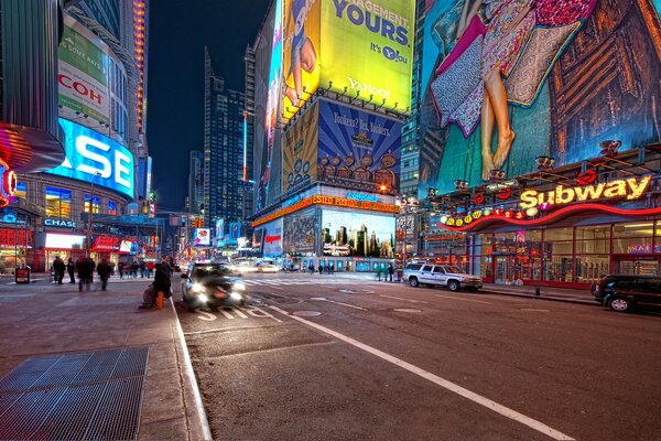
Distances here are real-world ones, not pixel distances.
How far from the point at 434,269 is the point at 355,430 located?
70.8 feet

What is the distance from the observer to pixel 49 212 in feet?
145

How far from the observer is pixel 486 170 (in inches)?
1425

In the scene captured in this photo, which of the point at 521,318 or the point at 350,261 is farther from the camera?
the point at 350,261

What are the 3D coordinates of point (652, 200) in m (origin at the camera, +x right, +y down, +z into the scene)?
(20.38, -1.29, 21.25)

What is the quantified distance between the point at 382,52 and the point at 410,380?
8151 cm

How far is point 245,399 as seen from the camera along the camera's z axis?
4570 millimetres

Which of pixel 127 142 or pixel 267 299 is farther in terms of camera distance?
pixel 127 142

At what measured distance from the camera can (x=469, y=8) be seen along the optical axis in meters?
42.3

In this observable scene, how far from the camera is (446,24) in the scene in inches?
1829

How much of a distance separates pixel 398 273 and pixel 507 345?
2574 cm

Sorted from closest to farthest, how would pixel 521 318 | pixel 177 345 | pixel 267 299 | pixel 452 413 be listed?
pixel 452 413 → pixel 177 345 → pixel 521 318 → pixel 267 299

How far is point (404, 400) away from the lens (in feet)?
14.8

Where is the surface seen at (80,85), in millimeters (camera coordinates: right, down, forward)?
(-35692, -19304, 48062)

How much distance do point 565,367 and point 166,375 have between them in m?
6.75

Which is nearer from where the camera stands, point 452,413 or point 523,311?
point 452,413

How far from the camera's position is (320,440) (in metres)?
3.51

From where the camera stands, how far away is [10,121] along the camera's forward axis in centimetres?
1005

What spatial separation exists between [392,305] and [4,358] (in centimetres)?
1135

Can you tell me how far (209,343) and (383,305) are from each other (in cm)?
778

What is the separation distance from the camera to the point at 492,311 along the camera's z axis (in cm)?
1277

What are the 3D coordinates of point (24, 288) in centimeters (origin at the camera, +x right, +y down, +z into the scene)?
(-1773, 393, 1948)

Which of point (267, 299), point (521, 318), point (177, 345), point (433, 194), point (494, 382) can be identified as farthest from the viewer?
point (433, 194)
